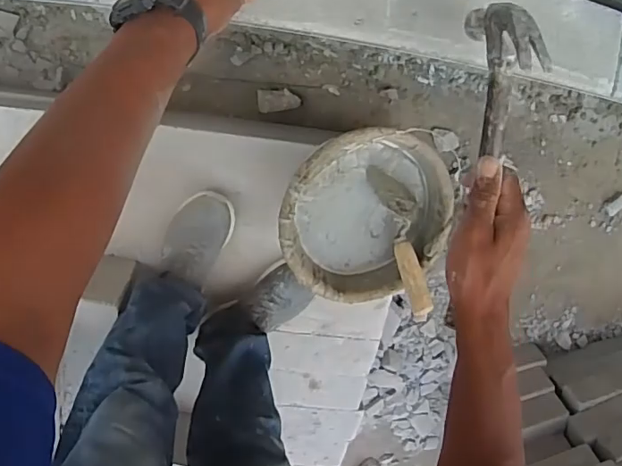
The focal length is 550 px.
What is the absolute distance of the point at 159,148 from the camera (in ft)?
3.353

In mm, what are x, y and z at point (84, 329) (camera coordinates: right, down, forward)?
(-390, 181, 901)

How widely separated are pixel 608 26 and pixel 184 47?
1.548 ft

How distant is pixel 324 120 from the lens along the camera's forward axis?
1192 mm

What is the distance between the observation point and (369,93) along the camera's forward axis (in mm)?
1170

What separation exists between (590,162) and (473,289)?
1053mm

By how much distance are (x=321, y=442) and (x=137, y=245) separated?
643 millimetres

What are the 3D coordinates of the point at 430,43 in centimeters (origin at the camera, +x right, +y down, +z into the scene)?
(12.2, -17.9, 50.8)

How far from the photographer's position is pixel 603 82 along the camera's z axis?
0.543 metres

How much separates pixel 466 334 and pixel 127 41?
0.338 m

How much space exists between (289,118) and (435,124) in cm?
32.9

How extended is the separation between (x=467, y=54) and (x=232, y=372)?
2.079 feet

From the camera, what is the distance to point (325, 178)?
0.883 meters

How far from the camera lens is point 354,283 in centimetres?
91.6

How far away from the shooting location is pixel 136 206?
1029mm

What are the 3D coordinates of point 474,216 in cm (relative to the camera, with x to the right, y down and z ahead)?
(13.0, -1.0, 42.3)

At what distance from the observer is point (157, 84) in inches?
12.68

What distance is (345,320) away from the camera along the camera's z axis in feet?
3.772
